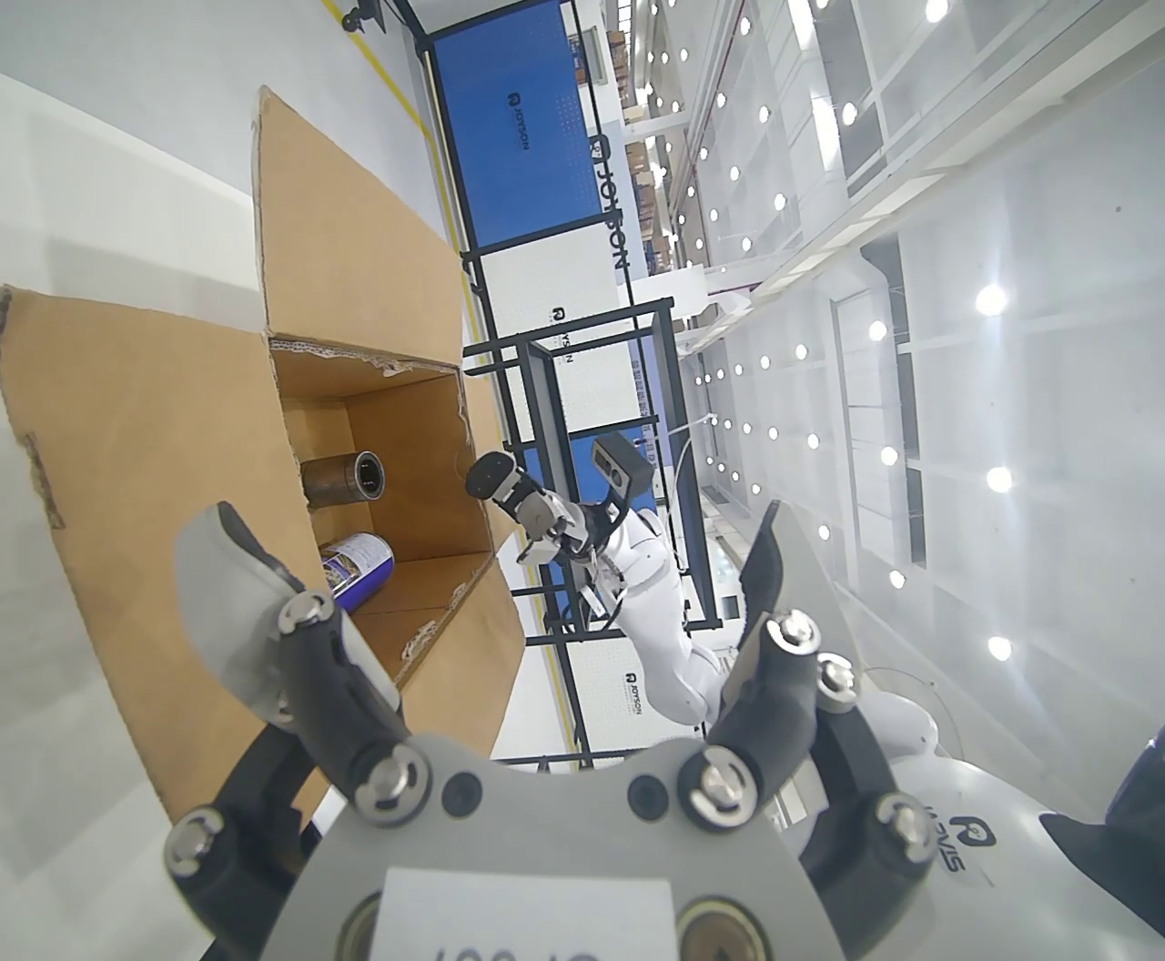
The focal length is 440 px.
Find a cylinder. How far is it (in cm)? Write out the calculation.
Pixel: (346, 479)
Endpoints: (339, 455), (347, 503)
Size in pixels = sqrt((347 - 339)^2 + (503 - 455)^2) = 49 px
Physical size: about 4.9 cm
Depth = focal length * physical size / size in pixels = 440 * 4.9 / 49 = 44.0 cm
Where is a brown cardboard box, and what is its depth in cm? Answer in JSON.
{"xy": [143, 419], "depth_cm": 14.4}
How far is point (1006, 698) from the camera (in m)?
3.654
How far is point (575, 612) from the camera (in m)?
1.148
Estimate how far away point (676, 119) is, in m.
4.732
